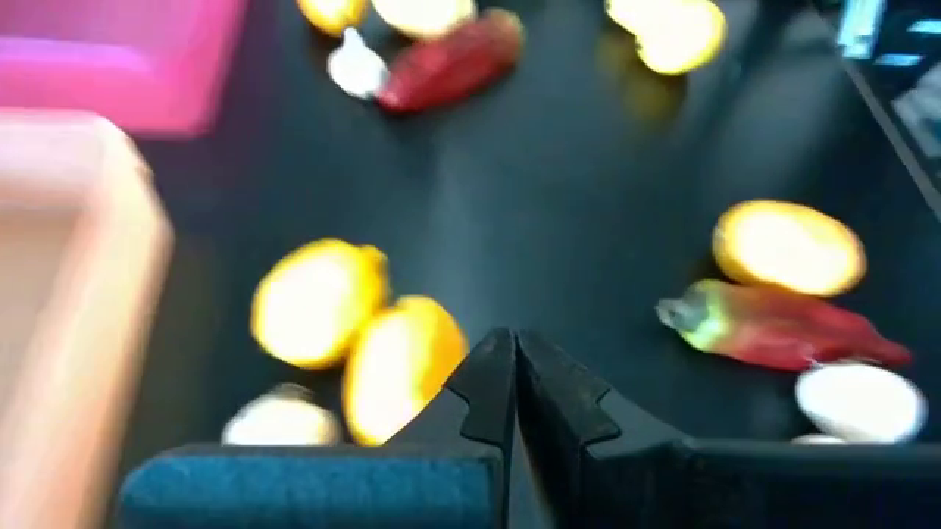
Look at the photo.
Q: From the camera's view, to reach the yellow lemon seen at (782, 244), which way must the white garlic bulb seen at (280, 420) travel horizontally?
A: Right
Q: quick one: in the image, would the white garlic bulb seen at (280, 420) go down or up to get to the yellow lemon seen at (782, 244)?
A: Up
